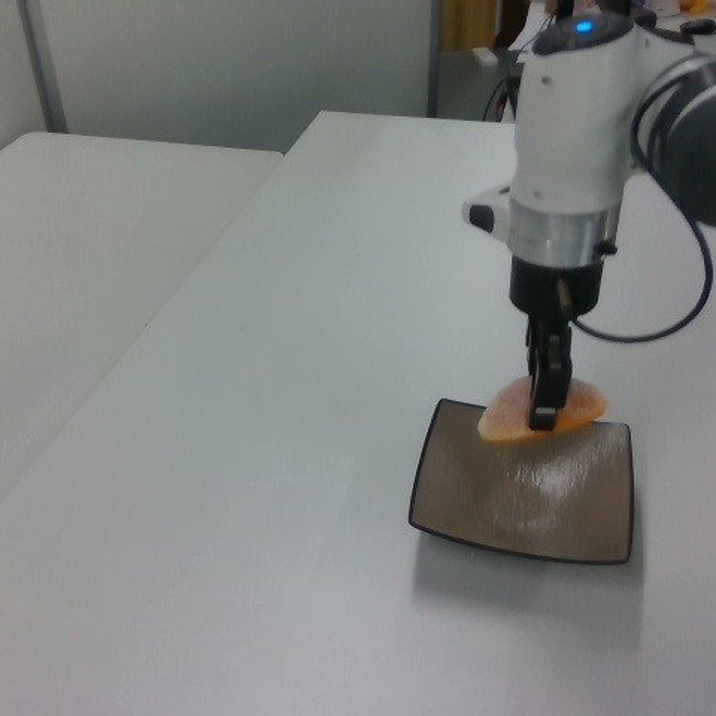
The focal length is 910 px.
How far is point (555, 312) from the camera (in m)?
0.767
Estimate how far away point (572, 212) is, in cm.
71.1
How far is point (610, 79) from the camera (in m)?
0.649
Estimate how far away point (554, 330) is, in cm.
77.7
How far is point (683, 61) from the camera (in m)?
0.680
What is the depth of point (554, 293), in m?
0.758
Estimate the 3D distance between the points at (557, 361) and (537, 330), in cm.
4.9
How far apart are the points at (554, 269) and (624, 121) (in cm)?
14.5
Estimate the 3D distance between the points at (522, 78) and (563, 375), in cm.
24.6
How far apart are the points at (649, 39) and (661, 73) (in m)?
0.029
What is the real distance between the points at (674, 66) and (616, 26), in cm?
6.2
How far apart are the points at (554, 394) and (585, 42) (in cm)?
30.2
